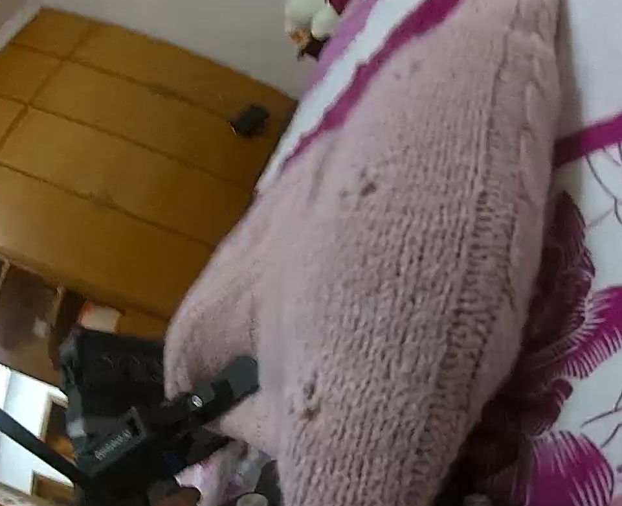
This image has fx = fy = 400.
The yellow-brown wooden wardrobe @ (71, 143) has a depth from the camera of 186.5 cm.
As far as I can tell, the point at (575, 492) is 5.8 cm from the camera.
The point at (569, 447) appears at a camera distance of 6.5 cm.
